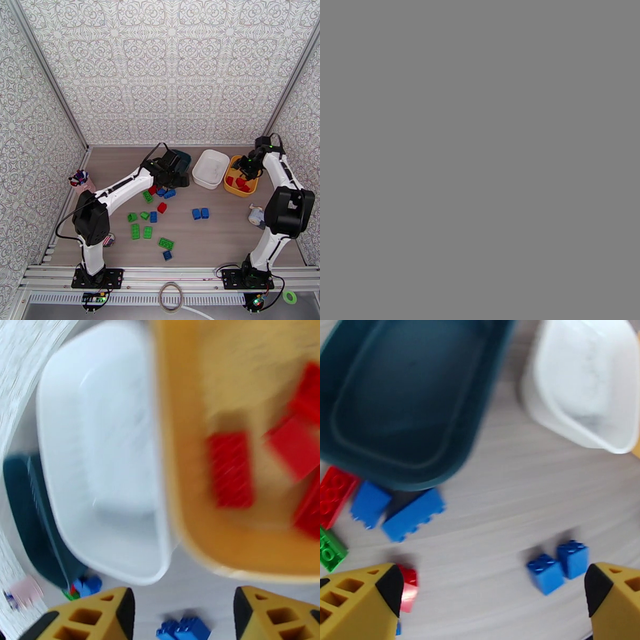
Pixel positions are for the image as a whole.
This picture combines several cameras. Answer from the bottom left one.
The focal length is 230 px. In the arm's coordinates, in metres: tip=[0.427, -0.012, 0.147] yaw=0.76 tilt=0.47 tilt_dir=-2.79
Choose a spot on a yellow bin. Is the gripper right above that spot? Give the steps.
Yellow bin: pixel (178, 455)
Spot straight below the gripper: (246, 508)
Offset right in the image: about -0.044 m
Offset up in the image: about 0.047 m
Image right, in the arm's axes = (cos(yaw), sin(yaw)) = (cos(0.76), sin(0.76)) = (0.725, 0.689)
Image up, in the arm's axes = (-sin(yaw), cos(yaw)) = (-0.689, 0.725)
Move = offset right * image right + offset up * image up = -0.044 * (0.725, 0.689) + 0.047 * (-0.689, 0.725) = (-0.064, 0.004) m
Target = tip + move = (0.427, -0.012) + (-0.064, 0.004) = (0.363, -0.008) m
Length of the move = sqrt((-0.064)^2 + 0.004^2) = 0.064 m
Lined up (within 0.02 m)? 0.064 >= 0.02, so no
